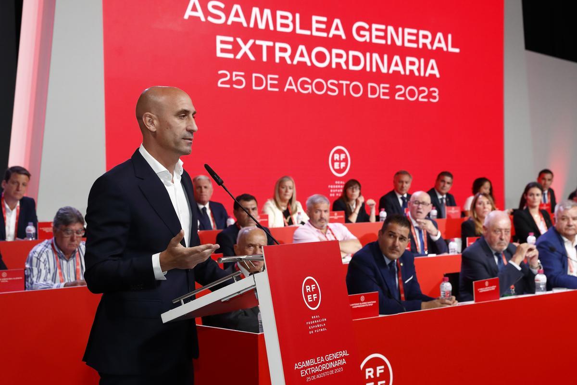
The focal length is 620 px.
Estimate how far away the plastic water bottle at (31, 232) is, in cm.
566.4
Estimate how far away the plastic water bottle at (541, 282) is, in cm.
396.1
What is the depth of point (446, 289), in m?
3.777
